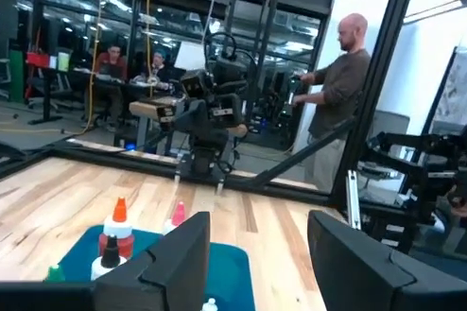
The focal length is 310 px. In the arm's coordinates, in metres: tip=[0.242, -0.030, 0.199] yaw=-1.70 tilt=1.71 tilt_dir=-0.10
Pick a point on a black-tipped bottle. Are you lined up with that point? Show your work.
Black-tipped bottle: pixel (111, 256)
Spot straight below the gripper: below the image
Offset right in the image ≈ -0.090 m
Offset up in the image ≈ 0.119 m
Image right, in the arm's axes = (cos(yaw), sin(yaw)) = (cos(-1.70), sin(-1.70)) = (-0.129, -0.992)
Image up, in the arm's axes = (-sin(yaw), cos(yaw)) = (0.992, -0.129)
Move = offset right × image right + offset up × image up = -0.090 × (-0.129, -0.992) + 0.119 × (0.992, -0.129) = (0.130, 0.074) m
Target = tip + move = (0.242, -0.030) + (0.130, 0.074) = (0.372, 0.044) m
Length of the move = √(0.130² + 0.074²) = 0.150 m
Lined up (within 0.02 m)? 0.150 ≥ 0.02, so no
